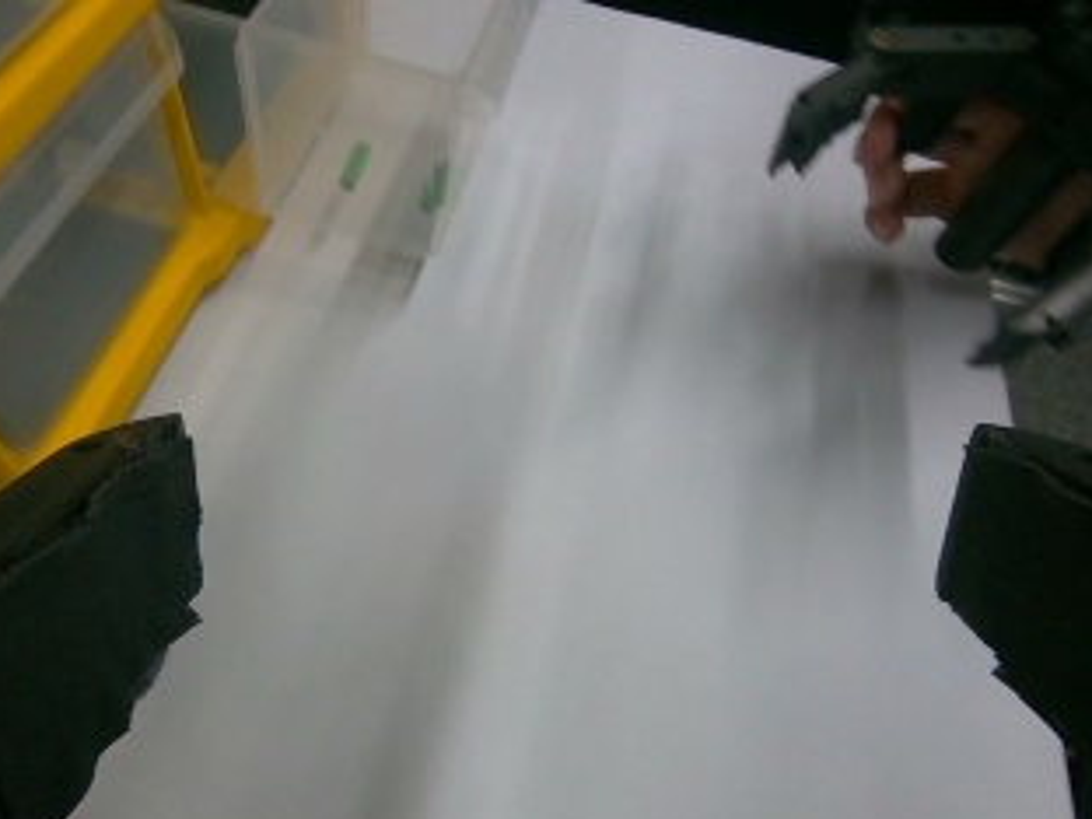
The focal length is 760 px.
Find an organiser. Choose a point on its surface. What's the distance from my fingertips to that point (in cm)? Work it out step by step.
Where the fingertips would meet: at (561, 471), depth ≈ 11.4 cm
Organiser: at (376, 78), depth ≈ 22.6 cm
Ahead = object depth − fingertip depth = 22.6 − 11.4 = 11.2 cm
Right of the fingertips ≈ -4.6 cm
Down from the fingertips ≈ -11.0 cm
Distance = √(ahead² + right² + down²) = √(11.2² + (-4.6)² + (-11.0)²) = 16.4 cm
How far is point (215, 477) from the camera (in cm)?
25.8
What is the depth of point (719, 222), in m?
0.356
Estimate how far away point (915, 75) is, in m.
0.236
